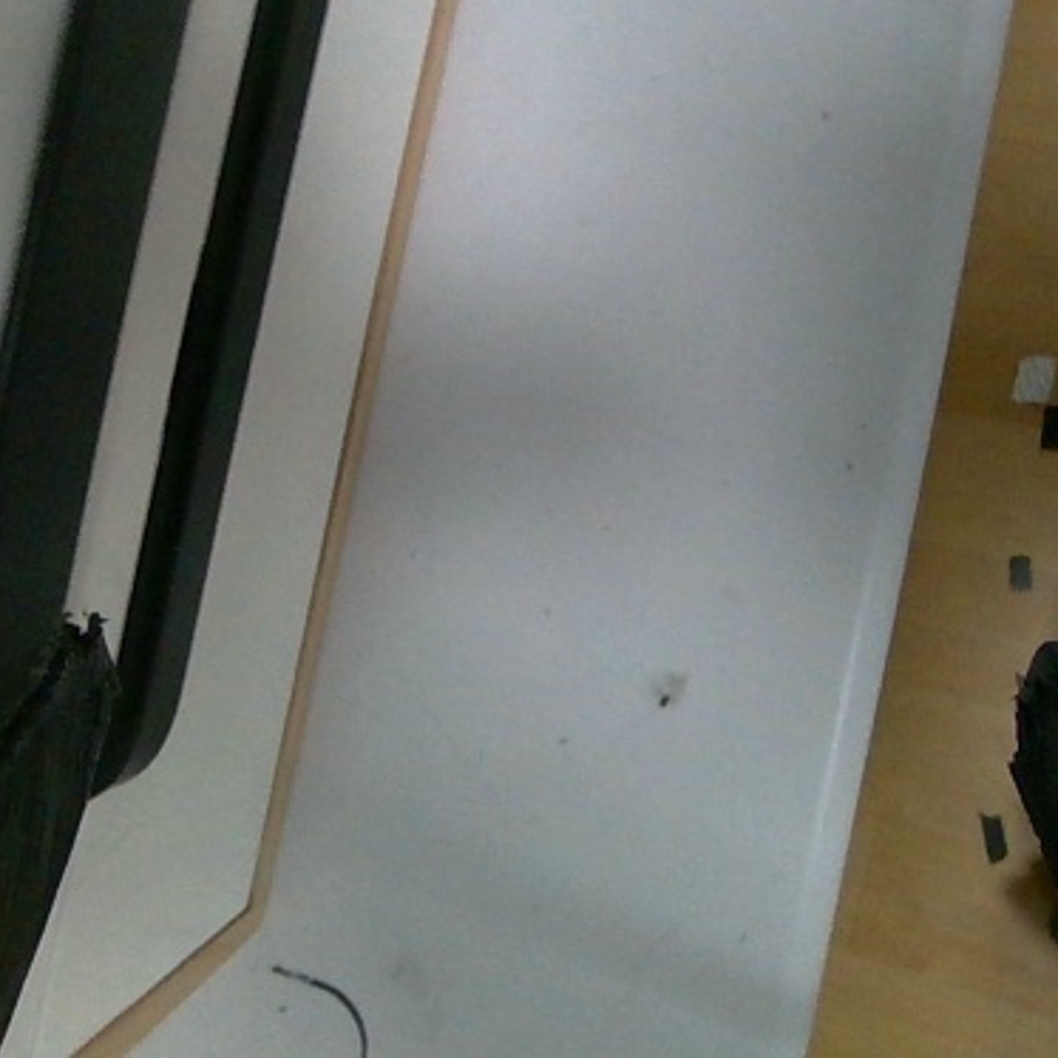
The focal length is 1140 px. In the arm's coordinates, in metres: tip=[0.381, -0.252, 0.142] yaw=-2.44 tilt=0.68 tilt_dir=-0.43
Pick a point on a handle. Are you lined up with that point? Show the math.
Handle: at (231, 265)
Going straight down, the gripper lands at: (727, 538)
Offset right in the image ≈ -0.065 m
Offset up in the image ≈ 0.047 m
Image right, in the arm's axes = (cos(yaw), sin(yaw)) = (cos(-2.44), sin(-2.44)) = (-0.764, -0.645)
Image up, in the arm's axes = (-sin(yaw), cos(yaw)) = (0.645, -0.764)
Move = offset right × image right + offset up × image up = -0.065 × (-0.764, -0.645) + 0.047 × (0.645, -0.764) = (0.080, 0.006) m
New position = tip + move = (0.381, -0.252) + (0.080, 0.006) = (0.461, -0.246) m
Length of the move = √(0.080² + 0.006²) = 0.080 m
Lined up (within 0.02 m)? 0.080 ≥ 0.02, so no
